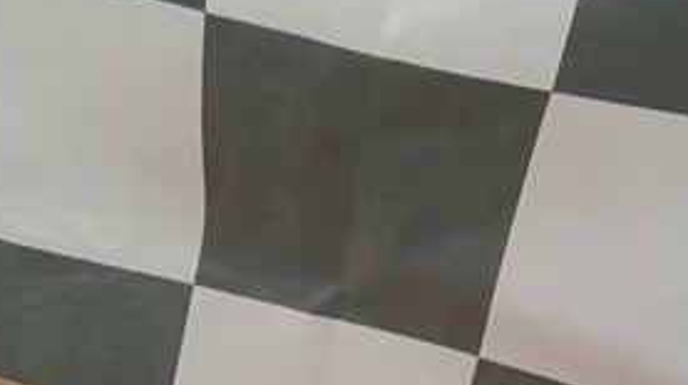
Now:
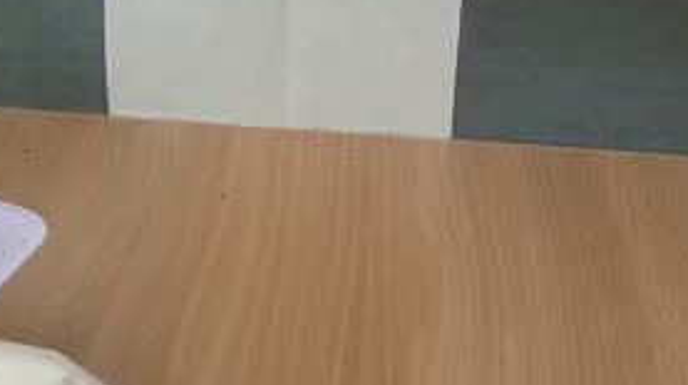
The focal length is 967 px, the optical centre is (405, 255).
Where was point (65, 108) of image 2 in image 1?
out of view
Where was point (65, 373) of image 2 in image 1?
out of view
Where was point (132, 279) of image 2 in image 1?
out of view
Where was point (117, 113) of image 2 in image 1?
out of view
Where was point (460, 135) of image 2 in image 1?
out of view
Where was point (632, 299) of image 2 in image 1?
out of view
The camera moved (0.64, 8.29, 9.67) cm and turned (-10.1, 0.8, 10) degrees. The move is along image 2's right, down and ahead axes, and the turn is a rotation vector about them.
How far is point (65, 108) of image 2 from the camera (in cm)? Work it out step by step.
Same point in image 1: out of view, so can't triangulate
Estimated depth ≈ 43.4 cm
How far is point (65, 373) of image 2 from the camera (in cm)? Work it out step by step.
Same point in image 1: out of view, so can't triangulate
Estimated depth ≈ 21.7 cm
